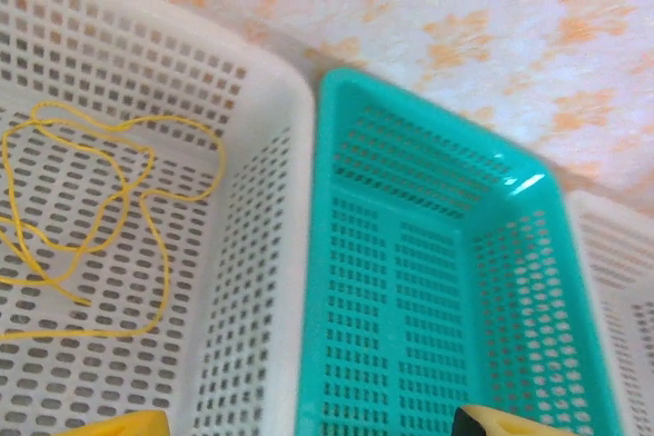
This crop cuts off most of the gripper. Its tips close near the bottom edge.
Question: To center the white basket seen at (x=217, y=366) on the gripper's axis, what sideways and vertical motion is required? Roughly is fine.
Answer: Left 6 cm, then down 11 cm

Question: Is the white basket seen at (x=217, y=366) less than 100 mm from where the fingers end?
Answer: No

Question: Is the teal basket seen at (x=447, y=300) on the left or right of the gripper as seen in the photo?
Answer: Right

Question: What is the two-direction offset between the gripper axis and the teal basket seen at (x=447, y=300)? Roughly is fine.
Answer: Right 14 cm, then down 15 cm

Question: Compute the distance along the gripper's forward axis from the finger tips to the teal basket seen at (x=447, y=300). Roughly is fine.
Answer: 32 cm

